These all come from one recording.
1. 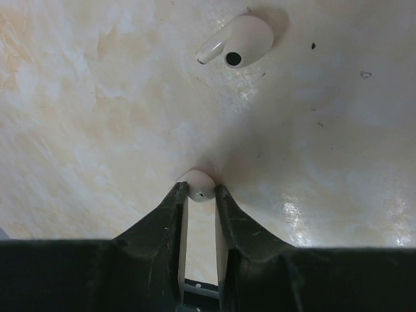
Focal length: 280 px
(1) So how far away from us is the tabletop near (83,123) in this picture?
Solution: 17.9 cm
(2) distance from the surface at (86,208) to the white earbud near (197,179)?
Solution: 14.5 cm
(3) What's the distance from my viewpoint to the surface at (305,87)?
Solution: 10.2 cm
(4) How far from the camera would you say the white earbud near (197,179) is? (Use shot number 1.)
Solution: 15.1 cm
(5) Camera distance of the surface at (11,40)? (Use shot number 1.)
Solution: 16.8 cm
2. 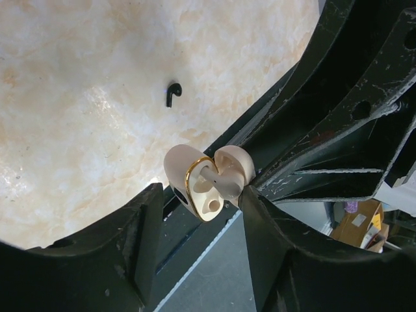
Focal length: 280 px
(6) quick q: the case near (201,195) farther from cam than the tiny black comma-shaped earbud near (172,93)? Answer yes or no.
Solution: No
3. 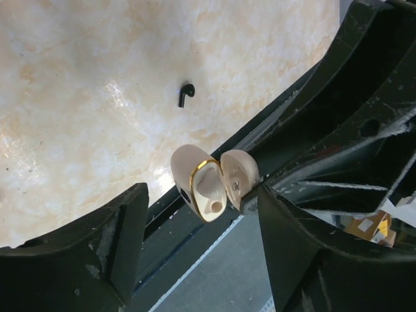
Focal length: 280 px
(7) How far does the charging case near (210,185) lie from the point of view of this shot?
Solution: 15.9 cm
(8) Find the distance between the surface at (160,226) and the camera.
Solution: 39.7 cm
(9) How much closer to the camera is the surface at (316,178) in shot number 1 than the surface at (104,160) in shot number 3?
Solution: 18.7 cm
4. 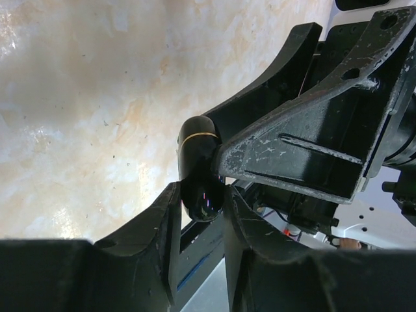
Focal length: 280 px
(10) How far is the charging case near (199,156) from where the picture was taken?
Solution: 13.1 cm
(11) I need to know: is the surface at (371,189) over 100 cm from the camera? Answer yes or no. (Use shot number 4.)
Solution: No
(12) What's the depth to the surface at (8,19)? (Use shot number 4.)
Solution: 13.5 cm
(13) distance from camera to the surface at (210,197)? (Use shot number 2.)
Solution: 17.0 cm
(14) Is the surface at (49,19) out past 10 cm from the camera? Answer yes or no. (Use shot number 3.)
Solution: Yes
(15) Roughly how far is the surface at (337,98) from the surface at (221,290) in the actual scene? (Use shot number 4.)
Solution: 52.3 cm
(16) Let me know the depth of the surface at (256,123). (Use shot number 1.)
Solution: 12.0 cm
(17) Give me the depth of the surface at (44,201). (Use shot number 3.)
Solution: 27.8 cm
